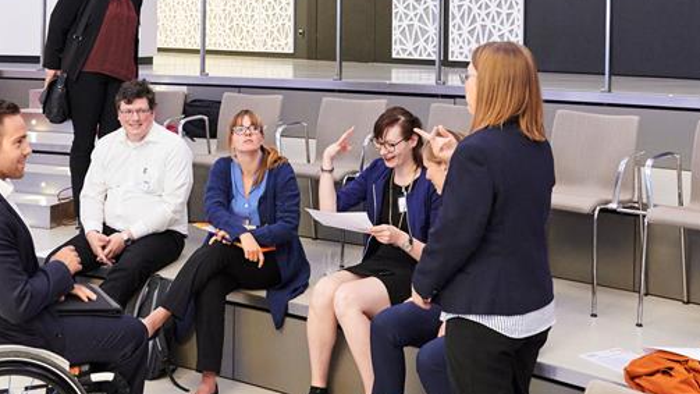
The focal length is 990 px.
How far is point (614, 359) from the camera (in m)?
3.413
